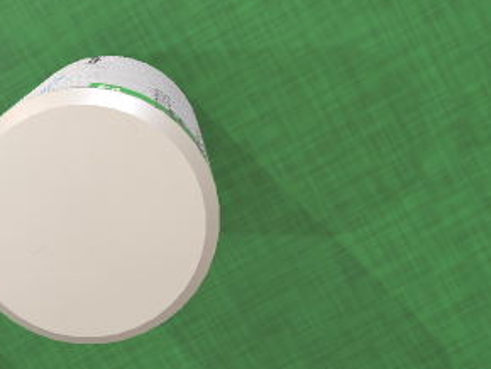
distance from camera to the can at 90,204 - 0.205 meters
pixel 186,151 distance to camera - 0.206 meters
distance camera to pixel 136,109 - 0.202 meters
pixel 34,315 z-depth - 0.211 meters
